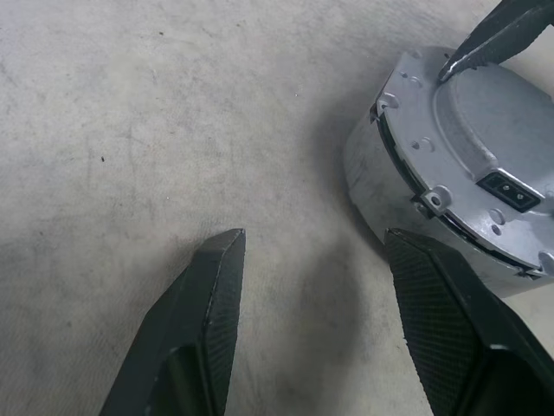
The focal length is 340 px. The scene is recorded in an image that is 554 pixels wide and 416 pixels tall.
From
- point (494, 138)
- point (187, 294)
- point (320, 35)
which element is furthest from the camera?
point (320, 35)

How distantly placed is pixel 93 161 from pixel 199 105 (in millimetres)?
37

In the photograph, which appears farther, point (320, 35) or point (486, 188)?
point (320, 35)

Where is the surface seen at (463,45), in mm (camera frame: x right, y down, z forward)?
(56, -50, 103)

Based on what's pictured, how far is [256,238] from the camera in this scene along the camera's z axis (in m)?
0.089

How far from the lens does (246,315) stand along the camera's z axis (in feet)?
0.243

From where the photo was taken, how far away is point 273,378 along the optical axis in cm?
7.2

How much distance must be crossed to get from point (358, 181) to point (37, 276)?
0.263ft

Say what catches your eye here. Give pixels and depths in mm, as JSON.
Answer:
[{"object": "motor housing", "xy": [407, 198], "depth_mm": 79}]

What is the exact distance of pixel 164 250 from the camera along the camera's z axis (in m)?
0.077

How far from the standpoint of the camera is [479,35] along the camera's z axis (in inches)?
4.15

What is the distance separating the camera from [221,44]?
0.406ft

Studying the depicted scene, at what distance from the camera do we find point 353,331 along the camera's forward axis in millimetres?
82

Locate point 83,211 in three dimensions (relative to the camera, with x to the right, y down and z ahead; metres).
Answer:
(-0.047, 0.000, 0.082)

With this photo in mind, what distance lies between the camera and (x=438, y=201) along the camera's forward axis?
0.245 ft

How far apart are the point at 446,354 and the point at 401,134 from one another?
0.193 feet

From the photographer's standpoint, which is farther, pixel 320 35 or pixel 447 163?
pixel 320 35
